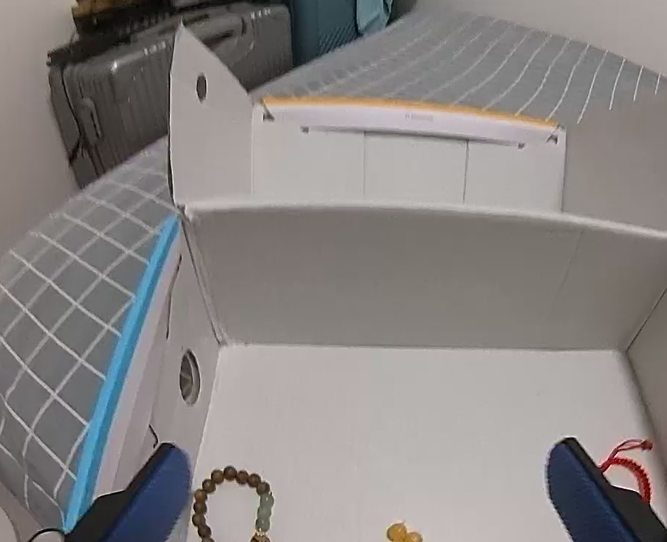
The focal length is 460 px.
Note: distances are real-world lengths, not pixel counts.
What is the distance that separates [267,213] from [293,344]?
113mm

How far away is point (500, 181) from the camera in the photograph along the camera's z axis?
18.20 inches

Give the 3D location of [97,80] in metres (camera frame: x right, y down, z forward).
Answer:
(-0.368, -0.306, 0.598)

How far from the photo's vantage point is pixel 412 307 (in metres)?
0.296

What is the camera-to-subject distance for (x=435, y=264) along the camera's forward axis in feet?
0.886

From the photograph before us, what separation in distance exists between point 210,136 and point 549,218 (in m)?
0.235

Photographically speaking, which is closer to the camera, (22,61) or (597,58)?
(22,61)

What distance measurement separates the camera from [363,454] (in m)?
0.264

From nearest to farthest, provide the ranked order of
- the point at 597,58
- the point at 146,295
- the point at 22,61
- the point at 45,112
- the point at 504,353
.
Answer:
the point at 146,295, the point at 504,353, the point at 22,61, the point at 45,112, the point at 597,58

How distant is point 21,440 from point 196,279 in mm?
199

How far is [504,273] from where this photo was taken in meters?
0.271

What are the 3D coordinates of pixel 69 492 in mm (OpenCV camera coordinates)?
(-186, 144, 248)

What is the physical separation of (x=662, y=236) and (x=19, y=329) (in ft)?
1.691

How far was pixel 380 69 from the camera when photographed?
0.827 m

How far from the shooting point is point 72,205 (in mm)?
480

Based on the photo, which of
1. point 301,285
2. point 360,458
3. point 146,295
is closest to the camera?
point 146,295

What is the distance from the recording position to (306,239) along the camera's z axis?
26.2 centimetres

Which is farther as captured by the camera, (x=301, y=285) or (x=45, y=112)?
(x=45, y=112)

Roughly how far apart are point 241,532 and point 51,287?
0.966 ft

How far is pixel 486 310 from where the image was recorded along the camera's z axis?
294 millimetres

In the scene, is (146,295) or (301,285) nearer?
(146,295)

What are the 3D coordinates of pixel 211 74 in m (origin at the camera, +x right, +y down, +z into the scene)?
(-0.091, -0.148, 0.309)

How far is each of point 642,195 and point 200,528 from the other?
0.402 meters
